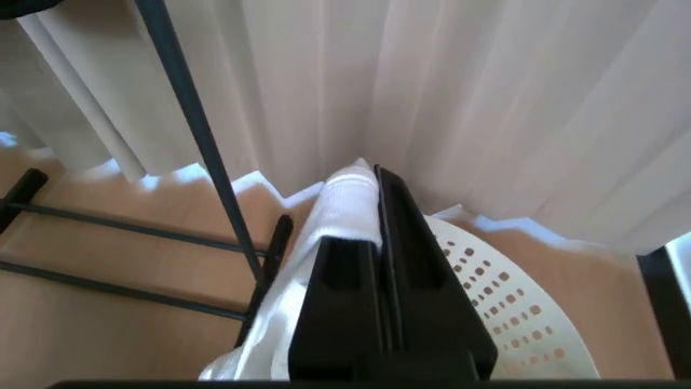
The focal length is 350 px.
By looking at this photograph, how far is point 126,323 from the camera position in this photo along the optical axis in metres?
0.79

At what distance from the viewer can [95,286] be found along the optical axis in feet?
2.73

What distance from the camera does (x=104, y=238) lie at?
0.92m

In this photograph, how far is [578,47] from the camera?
1.756 feet

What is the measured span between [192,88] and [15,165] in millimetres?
1063

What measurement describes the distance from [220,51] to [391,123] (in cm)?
38.0

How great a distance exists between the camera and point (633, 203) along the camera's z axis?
78.3cm

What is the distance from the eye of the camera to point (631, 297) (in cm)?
90.4

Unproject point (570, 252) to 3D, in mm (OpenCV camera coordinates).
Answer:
(634, 158, 974)

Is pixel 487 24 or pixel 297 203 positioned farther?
pixel 297 203

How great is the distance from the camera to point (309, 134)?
81.6 cm

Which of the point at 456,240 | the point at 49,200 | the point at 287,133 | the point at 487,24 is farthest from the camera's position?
the point at 49,200

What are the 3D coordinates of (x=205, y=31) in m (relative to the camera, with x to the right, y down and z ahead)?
(-0.265, -0.314, 0.664)

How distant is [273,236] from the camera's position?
3.028ft

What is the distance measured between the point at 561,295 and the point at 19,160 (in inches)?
62.82

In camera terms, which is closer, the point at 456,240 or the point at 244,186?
the point at 456,240

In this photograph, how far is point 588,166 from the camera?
0.73 m

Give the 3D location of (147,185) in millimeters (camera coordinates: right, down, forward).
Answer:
(-579, -31, 1022)

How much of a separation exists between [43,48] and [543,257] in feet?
4.06

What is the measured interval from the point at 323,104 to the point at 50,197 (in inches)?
33.36

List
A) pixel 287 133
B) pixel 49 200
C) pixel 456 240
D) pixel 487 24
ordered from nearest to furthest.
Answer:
1. pixel 487 24
2. pixel 456 240
3. pixel 287 133
4. pixel 49 200

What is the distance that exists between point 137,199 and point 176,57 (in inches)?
31.38

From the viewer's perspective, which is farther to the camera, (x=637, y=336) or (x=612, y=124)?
(x=637, y=336)
